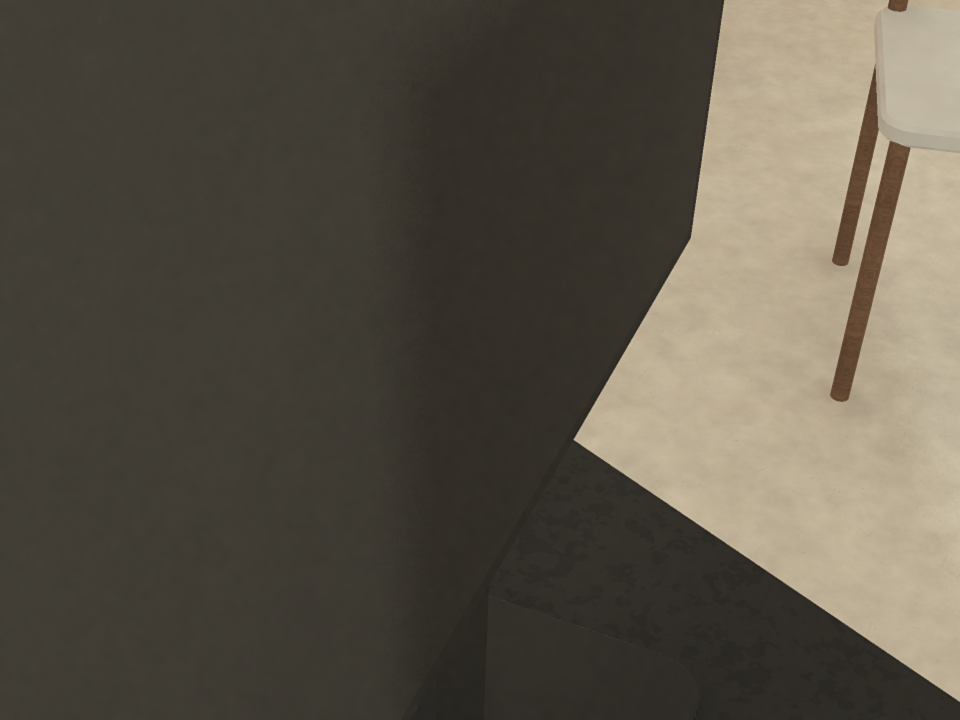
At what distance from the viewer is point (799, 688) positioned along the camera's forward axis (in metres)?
0.675

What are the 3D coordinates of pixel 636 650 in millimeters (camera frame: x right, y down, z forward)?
(80, 149, 680)

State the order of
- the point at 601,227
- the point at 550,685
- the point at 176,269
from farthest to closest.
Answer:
the point at 550,685 > the point at 601,227 > the point at 176,269

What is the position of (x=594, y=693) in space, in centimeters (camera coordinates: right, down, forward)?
(5.7, 16.5, 65.7)

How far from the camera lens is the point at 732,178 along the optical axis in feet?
8.265

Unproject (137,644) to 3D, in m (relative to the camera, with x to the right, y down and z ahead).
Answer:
(-0.072, 0.060, 0.280)

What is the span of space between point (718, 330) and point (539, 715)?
1540 mm

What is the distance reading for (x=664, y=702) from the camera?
0.654m

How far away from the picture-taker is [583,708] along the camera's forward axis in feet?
2.133

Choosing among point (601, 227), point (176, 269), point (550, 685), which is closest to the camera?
point (176, 269)

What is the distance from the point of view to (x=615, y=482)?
2.607 feet

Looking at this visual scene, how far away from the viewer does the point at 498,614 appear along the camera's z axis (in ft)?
2.286

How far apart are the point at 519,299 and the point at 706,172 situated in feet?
6.994

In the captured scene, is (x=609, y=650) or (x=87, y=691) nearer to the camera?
(x=87, y=691)

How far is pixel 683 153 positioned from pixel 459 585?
27.9 cm

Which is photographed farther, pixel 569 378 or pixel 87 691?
pixel 569 378

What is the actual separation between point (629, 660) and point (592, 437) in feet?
4.075

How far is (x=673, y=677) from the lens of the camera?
66.6 cm

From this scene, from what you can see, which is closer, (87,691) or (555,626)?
(87,691)

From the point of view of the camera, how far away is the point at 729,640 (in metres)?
0.699

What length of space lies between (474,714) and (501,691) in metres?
0.046

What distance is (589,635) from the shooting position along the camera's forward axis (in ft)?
2.254

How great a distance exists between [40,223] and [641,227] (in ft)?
1.438
